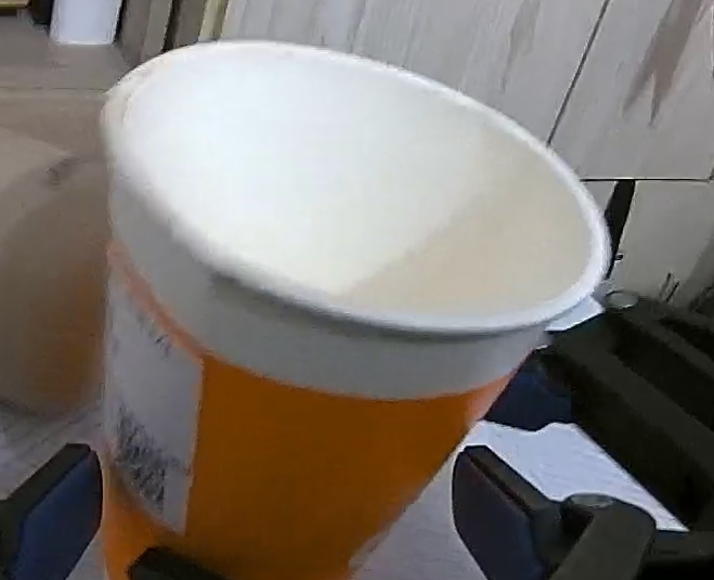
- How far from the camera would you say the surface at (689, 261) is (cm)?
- Approximately 114.9 cm.
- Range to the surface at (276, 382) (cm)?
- Roughly 10.7 cm.
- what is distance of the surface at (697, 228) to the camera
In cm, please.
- About 109.8 cm.
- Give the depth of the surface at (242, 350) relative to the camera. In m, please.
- That's 0.105 m.
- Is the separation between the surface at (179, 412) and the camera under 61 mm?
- No
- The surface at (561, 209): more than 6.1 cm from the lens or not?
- Yes
